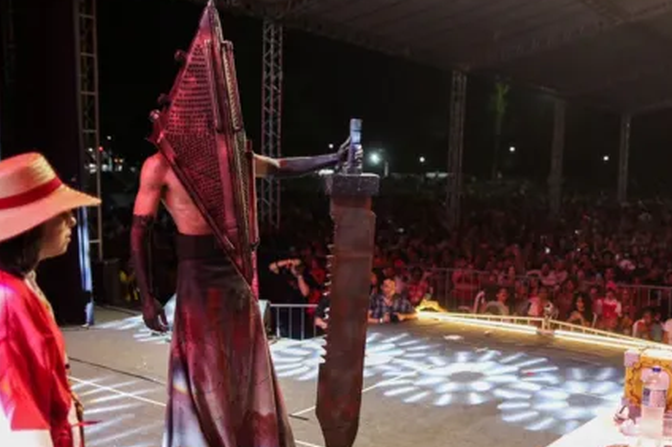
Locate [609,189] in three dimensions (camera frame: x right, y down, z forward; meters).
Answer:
(12.25, -1.54, 32.96)

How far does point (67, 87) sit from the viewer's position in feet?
27.7

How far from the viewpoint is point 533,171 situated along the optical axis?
38.6 m

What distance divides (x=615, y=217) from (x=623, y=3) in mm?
7285

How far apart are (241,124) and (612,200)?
2341 centimetres

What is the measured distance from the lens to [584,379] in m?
5.73

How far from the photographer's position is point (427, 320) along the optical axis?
8.17 meters

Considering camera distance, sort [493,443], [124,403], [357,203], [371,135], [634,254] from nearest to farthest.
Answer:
[357,203]
[493,443]
[124,403]
[634,254]
[371,135]

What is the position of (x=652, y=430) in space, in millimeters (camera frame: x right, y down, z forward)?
(1083, 707, 2450)

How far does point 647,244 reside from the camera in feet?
43.4

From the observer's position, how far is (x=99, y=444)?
14.6 feet

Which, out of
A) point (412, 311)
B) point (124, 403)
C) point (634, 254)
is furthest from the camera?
point (634, 254)

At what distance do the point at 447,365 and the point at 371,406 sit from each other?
4.46ft

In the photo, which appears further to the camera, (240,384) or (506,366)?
(506,366)

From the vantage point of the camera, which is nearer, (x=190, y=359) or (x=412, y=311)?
(x=190, y=359)

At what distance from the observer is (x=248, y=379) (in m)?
3.37

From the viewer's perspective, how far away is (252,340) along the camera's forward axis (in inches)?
134

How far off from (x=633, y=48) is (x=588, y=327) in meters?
8.93

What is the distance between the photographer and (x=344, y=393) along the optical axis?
346 cm

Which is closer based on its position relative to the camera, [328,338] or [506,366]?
[328,338]

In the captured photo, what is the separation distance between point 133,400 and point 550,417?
9.44 ft

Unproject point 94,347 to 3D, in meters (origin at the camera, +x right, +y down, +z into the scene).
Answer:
(-2.19, 1.14, 7.01)

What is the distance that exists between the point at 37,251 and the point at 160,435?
2.90 metres
